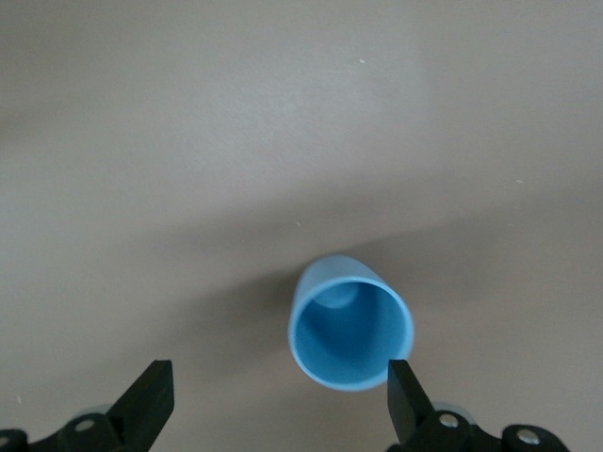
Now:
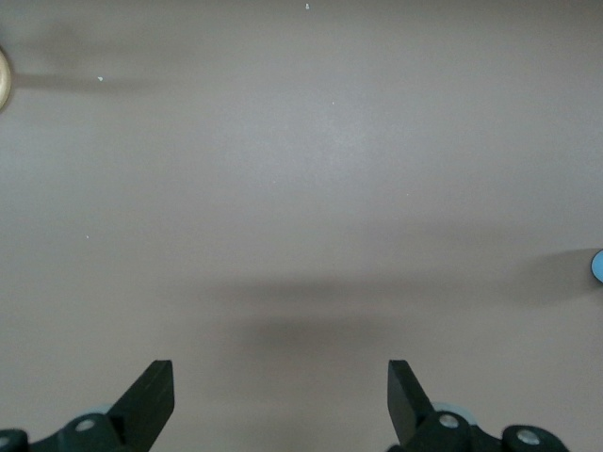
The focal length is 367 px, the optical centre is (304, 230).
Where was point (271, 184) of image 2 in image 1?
[297, 230]
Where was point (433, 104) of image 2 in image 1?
[537, 17]
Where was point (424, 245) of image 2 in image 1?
[562, 254]
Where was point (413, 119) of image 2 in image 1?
[506, 53]
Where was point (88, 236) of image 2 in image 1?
[21, 400]
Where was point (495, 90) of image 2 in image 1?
out of view
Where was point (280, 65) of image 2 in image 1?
[252, 19]
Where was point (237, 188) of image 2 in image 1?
[243, 254]
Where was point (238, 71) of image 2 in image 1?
[181, 51]
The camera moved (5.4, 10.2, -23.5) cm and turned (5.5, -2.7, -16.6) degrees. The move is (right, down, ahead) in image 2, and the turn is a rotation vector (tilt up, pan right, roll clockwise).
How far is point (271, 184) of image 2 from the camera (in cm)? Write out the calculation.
In image 1: (297, 230)
Lens distortion: small
Without the rotation = (297, 230) rotated by (-5.5, 2.7, 16.6) degrees = (309, 265)
Shift in y = 265 - 184 = 81 px
Pixels from centre = 265 - 230 = 35 px
Depth = (focal length * move down - pixels from centre * move ahead) / shift = (367 * 10.2 - 35 * (-23.5)) / 81 = (3743.4 - (-822.5)) / 81 = 4565.9 / 81 = 56.4 cm
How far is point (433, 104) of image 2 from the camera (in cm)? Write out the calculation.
In image 1: (537, 17)
Lens distortion: small
Without the rotation = (537, 17) rotated by (-5.5, 2.7, 16.6) degrees = (598, 131)
Shift in x = 598 - 433 = 165 px
Pixels from centre = 598 - 304 = 294 px
Depth = (focal length * move right - pixels from centre * move ahead) / shift = (367 * 5.4 - 294 * (-23.5)) / 165 = (1981.8 - (-6909)) / 165 = 8890.8 / 165 = 53.9 cm
